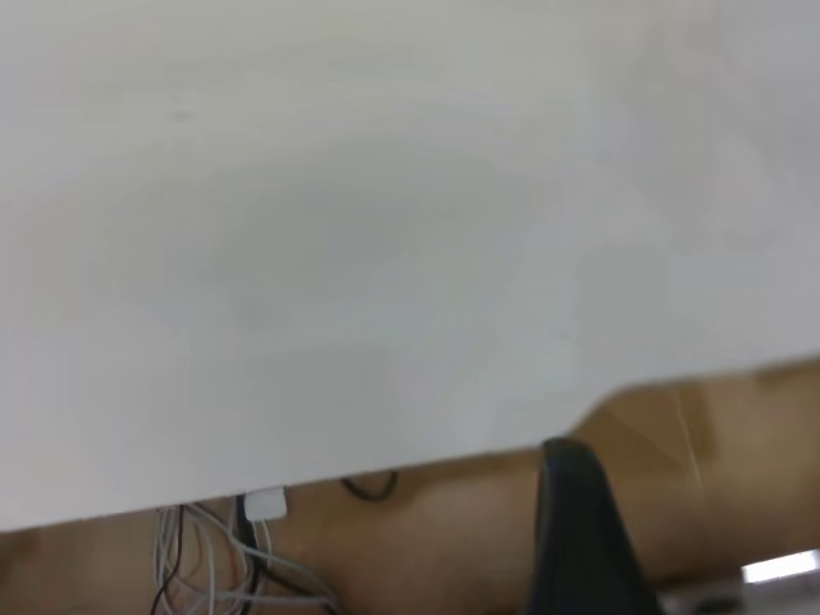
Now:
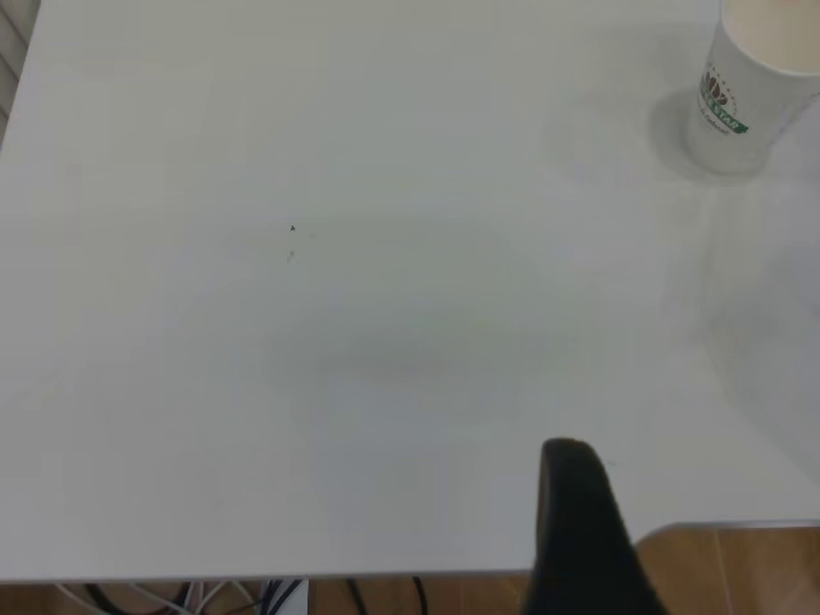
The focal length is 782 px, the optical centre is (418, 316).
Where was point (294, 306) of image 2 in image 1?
[199, 210]
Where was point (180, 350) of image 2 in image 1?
[82, 276]
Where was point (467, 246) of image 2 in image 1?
[379, 117]
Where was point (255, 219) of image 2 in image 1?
[137, 114]
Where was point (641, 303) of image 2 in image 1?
[572, 157]
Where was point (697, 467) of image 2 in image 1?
[640, 323]
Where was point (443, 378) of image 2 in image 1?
[374, 268]
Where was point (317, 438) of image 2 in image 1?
[249, 351]
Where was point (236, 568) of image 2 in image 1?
[188, 494]
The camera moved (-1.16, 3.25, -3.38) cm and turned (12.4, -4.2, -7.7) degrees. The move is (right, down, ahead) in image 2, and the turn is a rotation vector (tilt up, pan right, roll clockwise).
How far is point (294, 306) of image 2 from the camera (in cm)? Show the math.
Same point in image 1: (199, 210)
Lens distortion: small
Corrected for the turn = (199, 210) rotated by (-12.4, 4.2, 7.7) degrees = (266, 356)
Parallax in y = 356 - 306 = 50 px
Pixels from centre = 356 - 316 = 40 px
Depth = (focal length * move down - pixels from centre * move ahead) / parallax = (782 * 3.25 - 40 * (-3.38)) / 50 = (2541.5 - (-135.2)) / 50 = 2676.7 / 50 = 53.5 cm
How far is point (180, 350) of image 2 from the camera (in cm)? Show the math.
Same point in image 1: (82, 276)
Lens distortion: small
Corrected for the turn = (82, 276) rotated by (-12.4, 4.2, 7.7) degrees = (143, 404)
Parallax in y = 404 - 350 = 54 px
Pixels from centre = 404 - 316 = 88 px
Depth = (focal length * move down - pixels from centre * move ahead) / parallax = (782 * 3.25 - 88 * (-3.38)) / 54 = (2541.5 - (-297.44)) / 54 = 2838.94 / 54 = 52.6 cm
